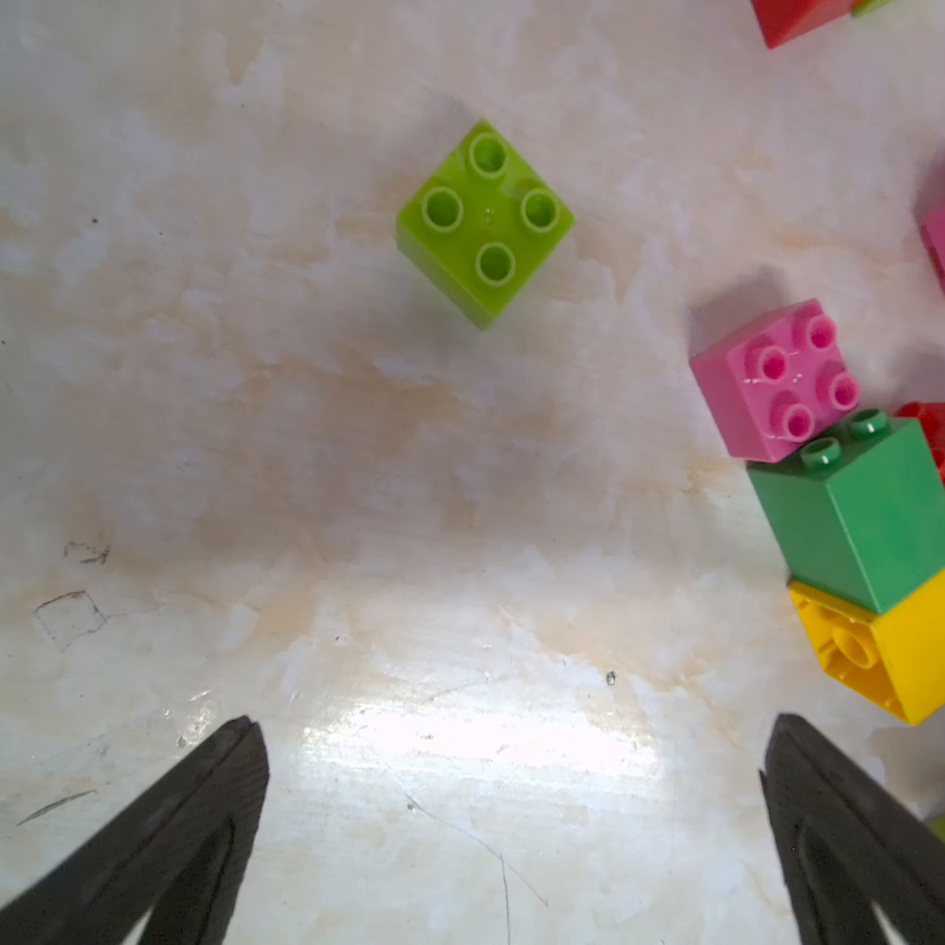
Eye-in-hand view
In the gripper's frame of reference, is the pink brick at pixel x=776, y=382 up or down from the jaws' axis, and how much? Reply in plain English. The gripper's vertical error to the pink brick at pixel x=776, y=382, expressed in its own frame, is 4.1 centimetres up.
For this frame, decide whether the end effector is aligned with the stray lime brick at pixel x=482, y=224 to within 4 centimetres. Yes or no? No.
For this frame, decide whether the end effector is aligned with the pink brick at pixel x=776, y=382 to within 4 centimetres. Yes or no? No.
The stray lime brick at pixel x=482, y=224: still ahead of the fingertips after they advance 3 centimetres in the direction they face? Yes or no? Yes.
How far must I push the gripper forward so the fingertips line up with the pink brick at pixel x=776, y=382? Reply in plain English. In the pointing direction, the distance still to close between the jaws and the pink brick at pixel x=776, y=382 is 6.8 centimetres.
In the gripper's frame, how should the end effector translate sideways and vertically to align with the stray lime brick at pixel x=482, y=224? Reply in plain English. The in-plane displacement from the gripper axis to the stray lime brick at pixel x=482, y=224 amounts to 0.6 centimetres to the left and 7.7 centimetres up.
